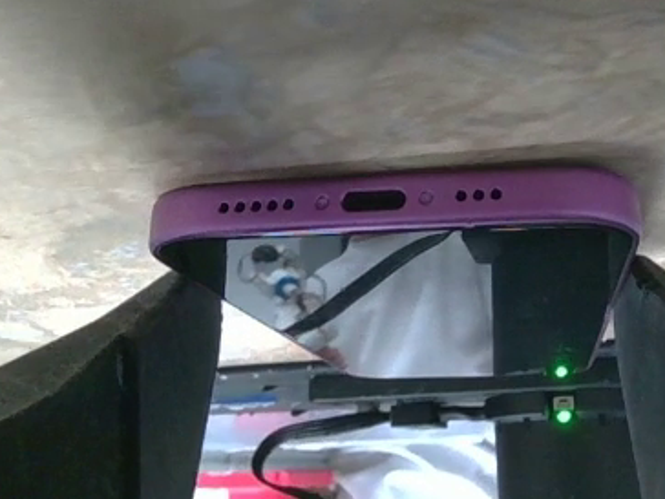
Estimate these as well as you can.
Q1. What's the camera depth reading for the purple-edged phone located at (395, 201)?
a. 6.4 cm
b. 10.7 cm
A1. b

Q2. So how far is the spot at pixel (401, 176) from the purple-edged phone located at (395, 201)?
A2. 0.4 cm

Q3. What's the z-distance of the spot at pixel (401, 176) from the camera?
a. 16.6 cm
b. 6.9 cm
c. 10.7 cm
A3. c

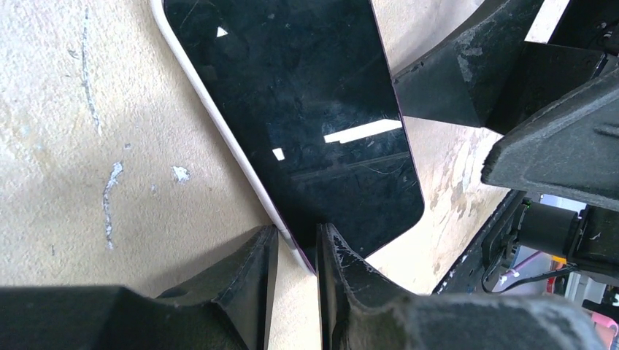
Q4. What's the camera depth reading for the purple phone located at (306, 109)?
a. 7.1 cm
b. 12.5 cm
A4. b

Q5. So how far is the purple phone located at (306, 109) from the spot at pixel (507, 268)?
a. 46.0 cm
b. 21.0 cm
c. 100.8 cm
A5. a

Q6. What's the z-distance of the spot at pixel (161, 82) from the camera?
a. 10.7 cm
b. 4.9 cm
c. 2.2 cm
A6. a

